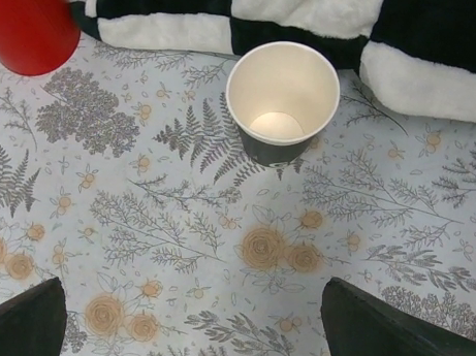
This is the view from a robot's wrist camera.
Determine the left-right offset of the red cup at pixel (12,10) from the fingertips. left by 17.1 cm
How far forward, along the gripper's axis, is the red cup at pixel (12,10) from the tips of the jaws? ~34.4 cm
